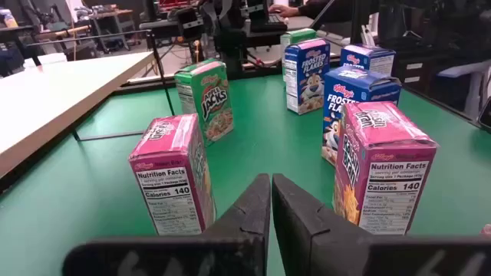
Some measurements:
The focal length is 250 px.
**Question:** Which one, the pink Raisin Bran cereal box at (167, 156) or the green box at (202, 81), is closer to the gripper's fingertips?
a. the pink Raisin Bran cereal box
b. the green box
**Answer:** a. the pink Raisin Bran cereal box

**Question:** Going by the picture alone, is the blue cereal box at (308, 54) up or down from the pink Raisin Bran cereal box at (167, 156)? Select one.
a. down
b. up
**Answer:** b. up

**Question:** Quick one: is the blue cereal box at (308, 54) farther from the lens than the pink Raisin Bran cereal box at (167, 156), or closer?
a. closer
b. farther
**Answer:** b. farther

